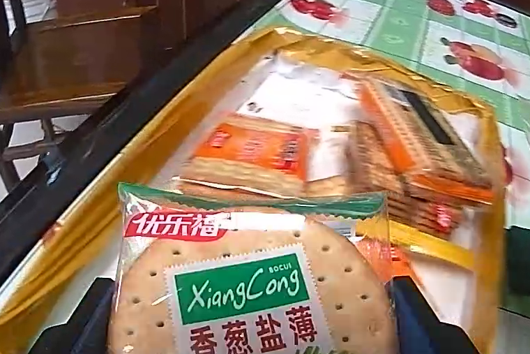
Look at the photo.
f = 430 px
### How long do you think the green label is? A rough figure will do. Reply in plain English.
It's 0.03 m long.

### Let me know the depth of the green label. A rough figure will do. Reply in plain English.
Estimated at 0.10 m.

